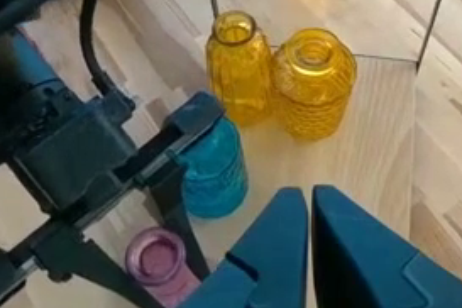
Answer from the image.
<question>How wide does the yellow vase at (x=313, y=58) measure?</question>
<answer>2.6 inches</answer>
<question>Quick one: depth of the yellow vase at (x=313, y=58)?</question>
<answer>17.2 inches</answer>
